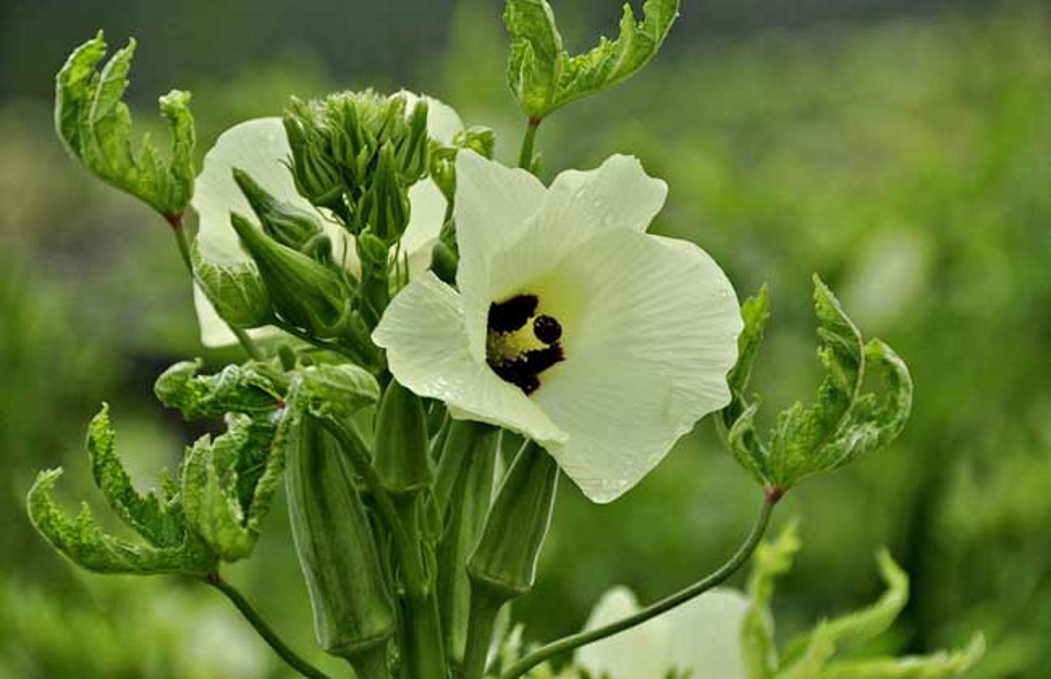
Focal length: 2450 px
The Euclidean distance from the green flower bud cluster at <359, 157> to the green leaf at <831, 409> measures 4.4 in.
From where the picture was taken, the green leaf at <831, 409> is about 20.0 in away.
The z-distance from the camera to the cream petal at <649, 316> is 19.5 in.
